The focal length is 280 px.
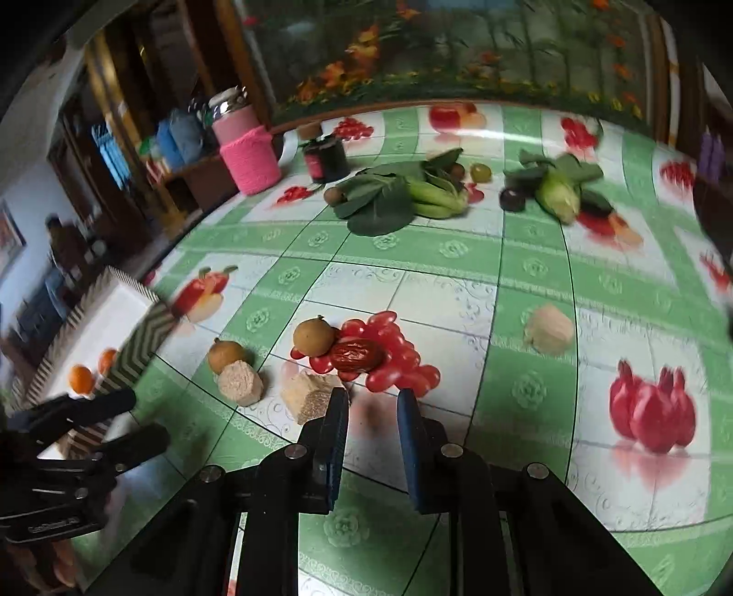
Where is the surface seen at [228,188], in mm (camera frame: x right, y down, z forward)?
(-744, -729, 1238)

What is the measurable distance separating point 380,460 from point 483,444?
5.1cm

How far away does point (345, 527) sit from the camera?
11.1 cm

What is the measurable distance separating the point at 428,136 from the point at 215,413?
45.4 centimetres

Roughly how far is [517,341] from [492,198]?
7.15 inches

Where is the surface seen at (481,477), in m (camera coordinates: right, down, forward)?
(0.030, 0.041, 0.064)

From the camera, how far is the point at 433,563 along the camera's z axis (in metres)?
0.092

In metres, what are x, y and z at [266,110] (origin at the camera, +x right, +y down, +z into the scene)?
(-0.494, -1.045, 1.011)

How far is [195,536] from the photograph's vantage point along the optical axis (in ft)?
0.139

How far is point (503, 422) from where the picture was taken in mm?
126

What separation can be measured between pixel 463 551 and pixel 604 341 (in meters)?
0.166

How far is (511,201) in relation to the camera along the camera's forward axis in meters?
0.227

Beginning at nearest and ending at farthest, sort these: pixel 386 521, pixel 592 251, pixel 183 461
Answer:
pixel 386 521
pixel 183 461
pixel 592 251

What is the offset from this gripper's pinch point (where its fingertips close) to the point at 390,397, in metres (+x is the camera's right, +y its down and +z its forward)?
(0.011, 0.002, 0.020)

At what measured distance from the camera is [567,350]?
0.459 feet

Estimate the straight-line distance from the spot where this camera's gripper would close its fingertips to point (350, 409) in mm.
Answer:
26

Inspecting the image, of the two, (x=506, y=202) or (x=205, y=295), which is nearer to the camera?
(x=506, y=202)

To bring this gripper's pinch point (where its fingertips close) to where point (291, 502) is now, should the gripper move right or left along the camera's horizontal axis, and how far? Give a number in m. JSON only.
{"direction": "left", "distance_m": 0.021}

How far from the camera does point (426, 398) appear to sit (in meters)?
0.145

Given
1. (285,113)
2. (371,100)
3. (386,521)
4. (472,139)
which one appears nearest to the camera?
(386,521)

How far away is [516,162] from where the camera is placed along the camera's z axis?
0.305m

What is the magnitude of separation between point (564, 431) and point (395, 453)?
9.0cm

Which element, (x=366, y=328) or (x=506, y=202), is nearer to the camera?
(x=366, y=328)

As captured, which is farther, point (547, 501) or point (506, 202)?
point (506, 202)

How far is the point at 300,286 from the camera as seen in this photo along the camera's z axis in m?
0.223

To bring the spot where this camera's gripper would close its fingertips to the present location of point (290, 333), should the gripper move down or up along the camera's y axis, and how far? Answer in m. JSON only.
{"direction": "up", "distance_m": 0.031}

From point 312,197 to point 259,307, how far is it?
191 millimetres
